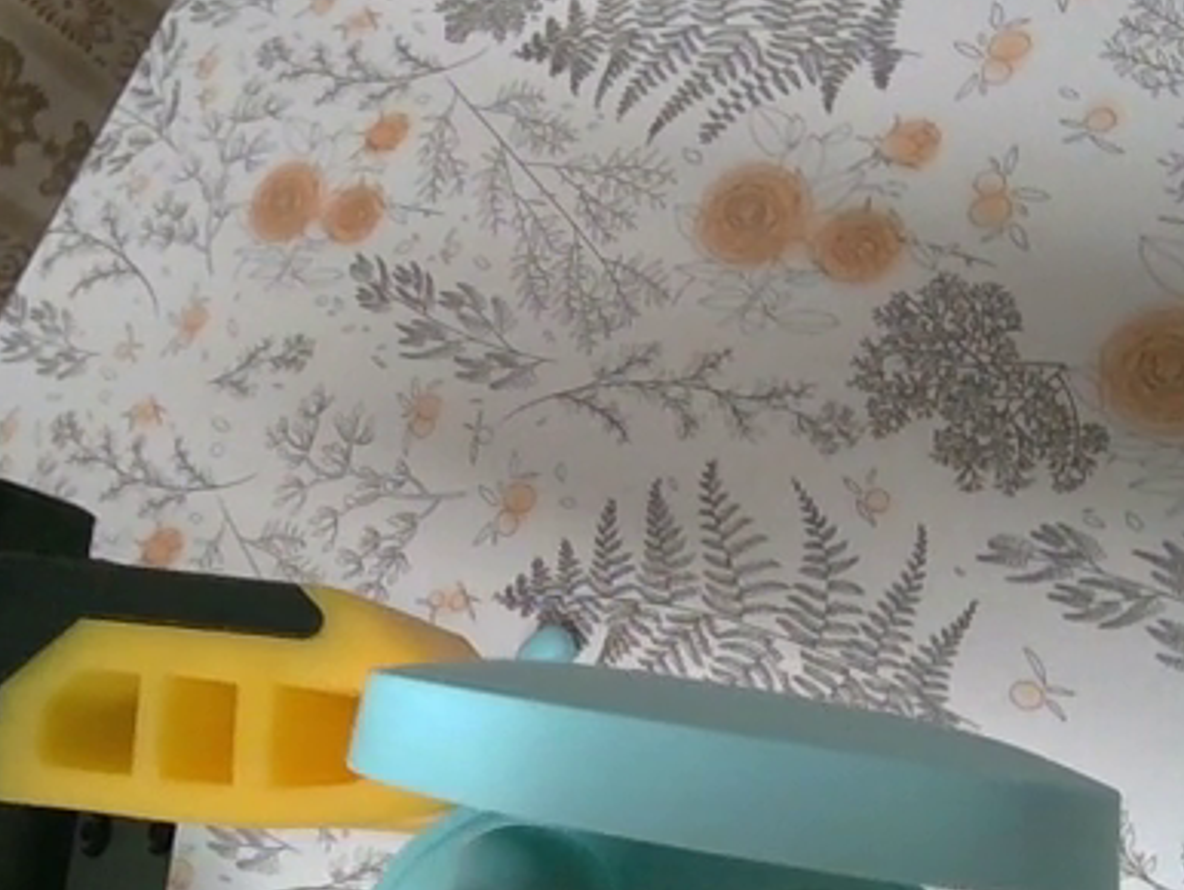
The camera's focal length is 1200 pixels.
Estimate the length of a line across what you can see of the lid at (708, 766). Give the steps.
Physical span ≈ 5.5 cm
Endpoints: (361, 709), (1117, 835)
Apparent span = √((1117 - 361)² + (835 - 709)²) = 766 px
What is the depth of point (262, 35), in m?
0.576
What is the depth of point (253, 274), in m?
0.532
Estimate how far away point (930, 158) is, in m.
0.400
